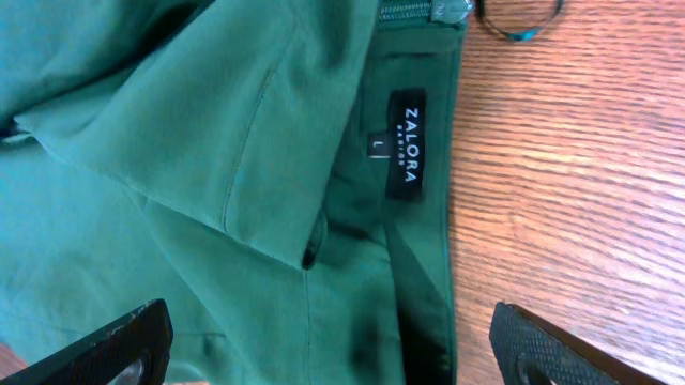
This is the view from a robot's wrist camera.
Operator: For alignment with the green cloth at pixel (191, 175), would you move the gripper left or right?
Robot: Left.
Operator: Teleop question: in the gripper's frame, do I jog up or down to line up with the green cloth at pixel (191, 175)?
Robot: Up.
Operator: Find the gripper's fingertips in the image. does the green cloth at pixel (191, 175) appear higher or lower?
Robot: Higher.
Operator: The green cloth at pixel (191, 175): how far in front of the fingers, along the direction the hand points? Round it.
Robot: 0.05m.
